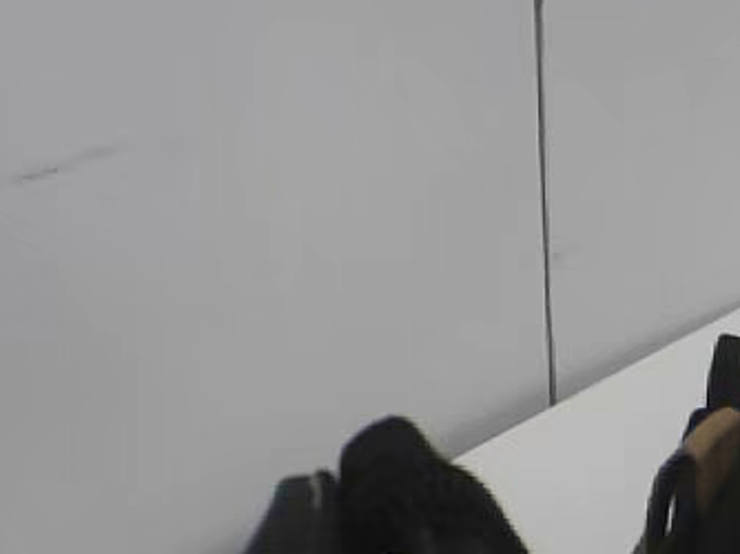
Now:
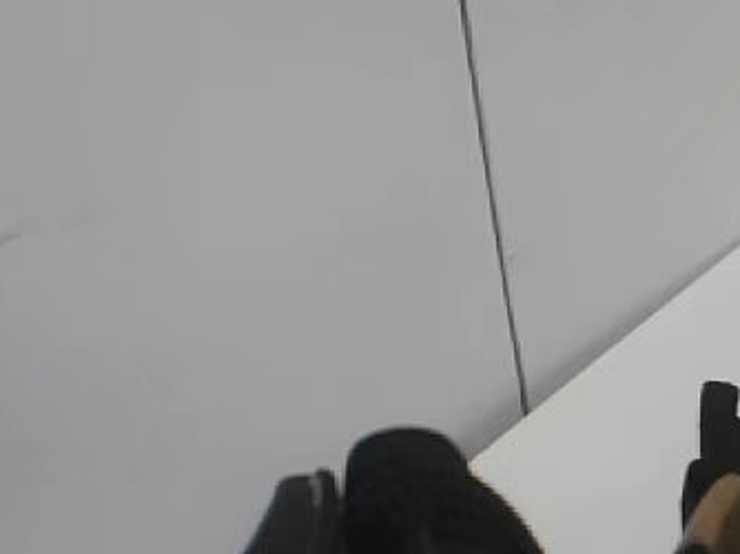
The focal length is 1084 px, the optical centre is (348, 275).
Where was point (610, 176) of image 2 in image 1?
[660, 196]
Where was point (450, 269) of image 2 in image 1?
[496, 256]
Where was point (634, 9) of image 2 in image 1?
[702, 43]
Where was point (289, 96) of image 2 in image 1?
[366, 71]
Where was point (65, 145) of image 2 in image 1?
[164, 81]
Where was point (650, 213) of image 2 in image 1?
[696, 239]
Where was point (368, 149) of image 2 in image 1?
[433, 131]
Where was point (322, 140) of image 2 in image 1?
[391, 116]
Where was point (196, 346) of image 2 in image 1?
[253, 283]
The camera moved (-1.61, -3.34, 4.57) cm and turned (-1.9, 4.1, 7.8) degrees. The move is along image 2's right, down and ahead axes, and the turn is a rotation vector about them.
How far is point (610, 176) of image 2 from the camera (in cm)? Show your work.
Match in image 1: (660, 196)
Lens distortion: small
With the camera's turn undone = (660, 196) rotated by (1.9, -4.1, -7.8) degrees = (563, 126)
Shift in y = 126 - 176 = -50 px
Pixels from centre = 126 - 275 = -149 px
Depth = (focal length * move down - pixels from centre * move ahead) / shift = (1084 * (-3.34) - (-149) * 4.57) / (-50) = (-3620.56 - (-680.93)) / (-50) = -2939.63 / (-50) = 58.8 cm
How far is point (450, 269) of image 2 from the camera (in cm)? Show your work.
Match in image 1: (496, 256)
Lens distortion: small
With the camera's turn undone = (496, 256) rotated by (1.9, -4.1, -7.8) degrees = (412, 206)
Shift in y = 206 - 269 = -63 px
Pixels from centre = 206 - 275 = -69 px
Depth = (focal length * move down - pixels from centre * move ahead) / shift = (1084 * (-3.34) - (-69) * 4.57) / (-63) = (-3620.56 - (-315.33)) / (-63) = -3305.23 / (-63) = 52.5 cm
